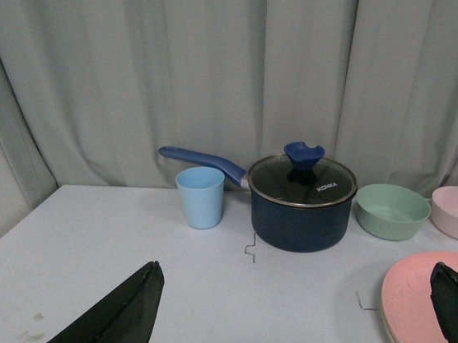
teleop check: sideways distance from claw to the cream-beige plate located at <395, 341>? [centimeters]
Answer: Right 13.6 cm.
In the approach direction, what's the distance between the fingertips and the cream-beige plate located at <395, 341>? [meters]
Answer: Roughly 0.145 m.
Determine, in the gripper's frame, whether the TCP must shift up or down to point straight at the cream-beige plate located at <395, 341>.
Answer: Down.
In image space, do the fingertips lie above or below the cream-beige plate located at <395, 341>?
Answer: Above.
